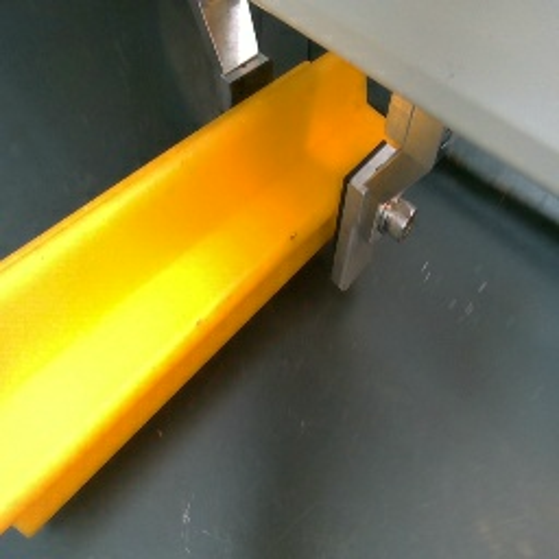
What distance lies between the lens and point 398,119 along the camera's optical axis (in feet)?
0.361

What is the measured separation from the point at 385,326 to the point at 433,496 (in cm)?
4.9

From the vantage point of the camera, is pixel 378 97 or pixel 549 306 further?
pixel 378 97

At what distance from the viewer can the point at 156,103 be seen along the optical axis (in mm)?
158

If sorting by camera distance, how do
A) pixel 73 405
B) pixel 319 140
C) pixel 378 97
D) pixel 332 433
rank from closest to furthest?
pixel 73 405 < pixel 332 433 < pixel 319 140 < pixel 378 97

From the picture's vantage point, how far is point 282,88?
13.2 cm

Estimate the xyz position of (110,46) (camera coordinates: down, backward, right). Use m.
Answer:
(-0.076, -0.146, -0.070)

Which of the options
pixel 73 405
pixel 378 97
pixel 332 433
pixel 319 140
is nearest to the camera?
pixel 73 405

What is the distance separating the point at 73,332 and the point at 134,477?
0.133 feet

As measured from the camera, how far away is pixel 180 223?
114mm

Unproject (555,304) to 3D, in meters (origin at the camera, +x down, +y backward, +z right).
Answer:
(0.007, -0.148, 0.124)

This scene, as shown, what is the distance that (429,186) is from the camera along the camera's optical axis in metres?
0.180

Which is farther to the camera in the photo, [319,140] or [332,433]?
[319,140]

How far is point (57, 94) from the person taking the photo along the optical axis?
0.135 m

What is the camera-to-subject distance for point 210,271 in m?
0.114

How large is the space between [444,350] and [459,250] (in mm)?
45

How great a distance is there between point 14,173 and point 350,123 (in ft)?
0.442

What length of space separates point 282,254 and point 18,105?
109mm

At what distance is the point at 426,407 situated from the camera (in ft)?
0.410

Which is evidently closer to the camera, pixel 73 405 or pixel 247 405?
pixel 73 405

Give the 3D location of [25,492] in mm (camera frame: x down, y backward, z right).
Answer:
(40, -86, -63)

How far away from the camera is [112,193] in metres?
0.104

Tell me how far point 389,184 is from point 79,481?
11.9cm
